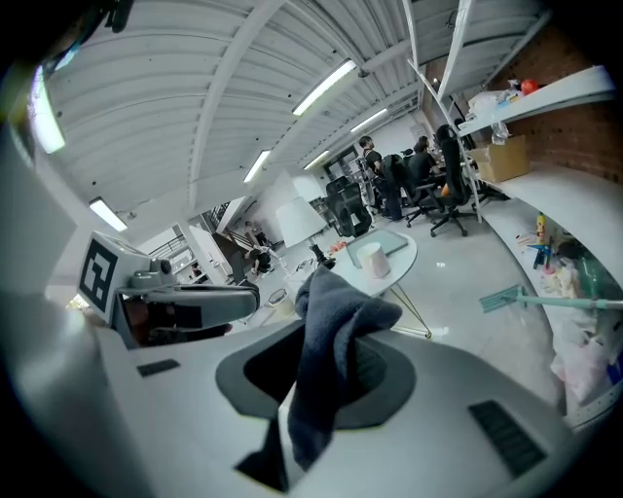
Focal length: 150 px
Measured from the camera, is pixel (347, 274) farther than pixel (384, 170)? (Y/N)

N

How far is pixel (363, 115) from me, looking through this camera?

3.35 m

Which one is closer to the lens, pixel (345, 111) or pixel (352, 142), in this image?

Pixel (345, 111)

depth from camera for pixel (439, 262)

1.16 m

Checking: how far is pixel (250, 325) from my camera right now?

1.92 m

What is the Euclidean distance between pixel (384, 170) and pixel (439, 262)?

1.47 m

